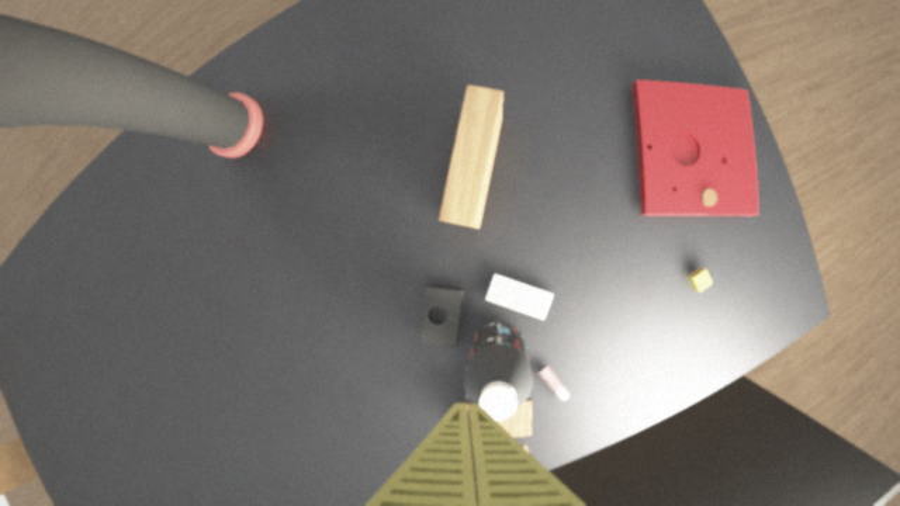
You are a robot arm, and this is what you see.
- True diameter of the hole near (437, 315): 0.8 inches
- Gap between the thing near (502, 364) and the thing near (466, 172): 4.4 inches
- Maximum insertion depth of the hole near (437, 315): 0.6 inches
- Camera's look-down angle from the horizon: 83°
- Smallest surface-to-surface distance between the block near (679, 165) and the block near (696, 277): 2.6 inches
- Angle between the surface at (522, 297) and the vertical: 90°
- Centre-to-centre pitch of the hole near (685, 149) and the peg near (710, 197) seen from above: 2.6 inches
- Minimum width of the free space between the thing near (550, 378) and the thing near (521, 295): 2.3 inches
